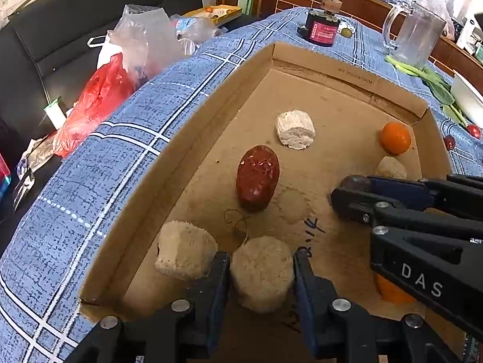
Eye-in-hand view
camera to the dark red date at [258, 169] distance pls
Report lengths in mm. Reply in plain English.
The range from the camera to the dark red date at [258, 169] is 145 millimetres.
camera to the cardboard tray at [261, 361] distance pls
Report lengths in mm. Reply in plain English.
The range from the camera to the cardboard tray at [261, 361] is 107 millimetres.
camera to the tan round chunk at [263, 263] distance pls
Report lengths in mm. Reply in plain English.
The range from the camera to the tan round chunk at [263, 263] is 105 millimetres.
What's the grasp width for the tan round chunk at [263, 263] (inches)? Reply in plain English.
The tan round chunk at [263, 263] measures 1 inch across.
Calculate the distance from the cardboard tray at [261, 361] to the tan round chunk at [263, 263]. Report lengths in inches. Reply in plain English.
The estimated distance from the tan round chunk at [263, 263] to the cardboard tray at [261, 361] is 2 inches.
